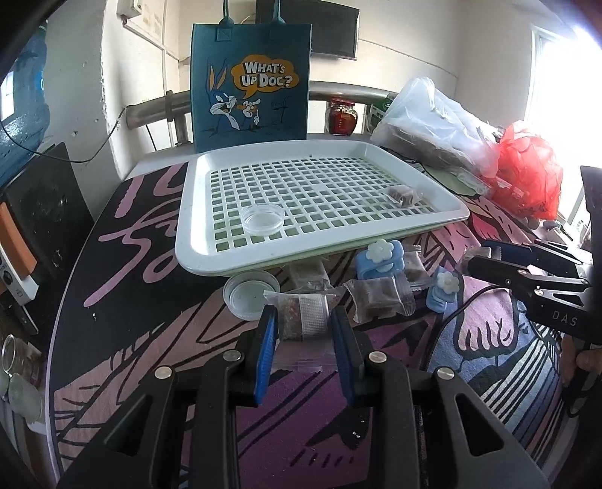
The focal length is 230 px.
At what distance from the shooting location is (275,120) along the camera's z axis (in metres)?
0.445

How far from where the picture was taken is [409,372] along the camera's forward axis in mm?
70

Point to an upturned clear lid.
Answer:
(250, 297)

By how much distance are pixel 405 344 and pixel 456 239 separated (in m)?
0.170

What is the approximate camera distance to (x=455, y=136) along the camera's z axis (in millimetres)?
390

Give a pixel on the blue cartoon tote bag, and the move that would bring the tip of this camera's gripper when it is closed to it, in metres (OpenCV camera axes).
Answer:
(250, 82), offset (-0.107, -0.389, 0.248)

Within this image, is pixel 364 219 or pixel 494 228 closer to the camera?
pixel 364 219

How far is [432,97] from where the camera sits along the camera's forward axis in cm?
34.0

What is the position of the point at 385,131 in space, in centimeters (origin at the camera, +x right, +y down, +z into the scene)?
(19.2, -27.8, 45.7)

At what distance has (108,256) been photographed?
18.3 cm

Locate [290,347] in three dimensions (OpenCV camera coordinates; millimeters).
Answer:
(-6, 47, 109)

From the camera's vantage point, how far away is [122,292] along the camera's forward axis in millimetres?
156

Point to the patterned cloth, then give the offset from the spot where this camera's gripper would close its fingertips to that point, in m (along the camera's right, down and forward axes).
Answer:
(150, 301), offset (-0.122, 0.005, 0.024)

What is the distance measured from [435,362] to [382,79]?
6.714ft

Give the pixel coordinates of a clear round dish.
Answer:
(263, 220)

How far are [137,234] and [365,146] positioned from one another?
0.387 meters

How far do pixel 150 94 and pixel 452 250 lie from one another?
89.5 cm

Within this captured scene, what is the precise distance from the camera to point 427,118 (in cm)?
40.4

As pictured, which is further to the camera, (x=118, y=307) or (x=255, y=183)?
(x=255, y=183)

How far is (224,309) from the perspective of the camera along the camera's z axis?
0.159 meters

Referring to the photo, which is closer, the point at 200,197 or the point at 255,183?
the point at 200,197
